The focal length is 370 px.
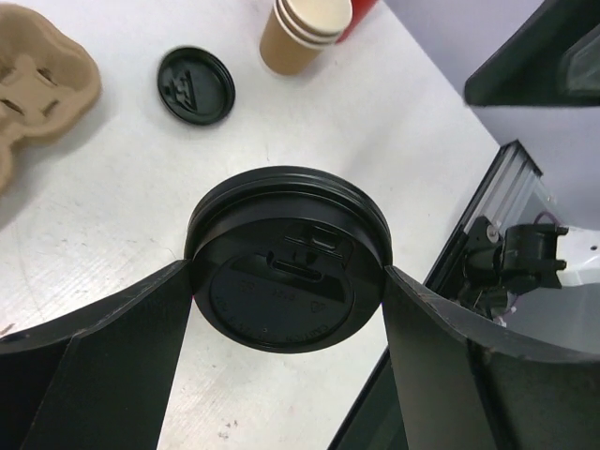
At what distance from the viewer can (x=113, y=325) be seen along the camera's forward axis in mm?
86

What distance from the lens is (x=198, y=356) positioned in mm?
394

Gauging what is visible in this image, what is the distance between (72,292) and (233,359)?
178mm

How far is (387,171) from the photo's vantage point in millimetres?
562

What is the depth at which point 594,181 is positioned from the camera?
68.0 centimetres

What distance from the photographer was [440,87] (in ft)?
2.15

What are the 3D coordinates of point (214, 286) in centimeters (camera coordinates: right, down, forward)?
(-3.3, 2.2, 14.4)

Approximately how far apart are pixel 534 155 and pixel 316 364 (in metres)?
0.60

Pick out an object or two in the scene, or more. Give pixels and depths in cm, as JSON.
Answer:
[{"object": "round black lid", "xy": [289, 258], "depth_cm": 13.5}]

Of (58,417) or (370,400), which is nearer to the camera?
(58,417)

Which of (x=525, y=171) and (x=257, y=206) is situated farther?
(x=525, y=171)

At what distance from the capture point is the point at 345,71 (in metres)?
0.56

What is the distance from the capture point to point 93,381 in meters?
0.08

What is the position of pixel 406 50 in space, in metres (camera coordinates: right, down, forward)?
(0.188, -0.310, 0.634)

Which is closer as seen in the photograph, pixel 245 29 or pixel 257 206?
pixel 257 206

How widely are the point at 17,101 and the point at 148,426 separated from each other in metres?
0.37

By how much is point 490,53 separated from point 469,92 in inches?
21.83

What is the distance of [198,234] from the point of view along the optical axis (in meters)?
0.14
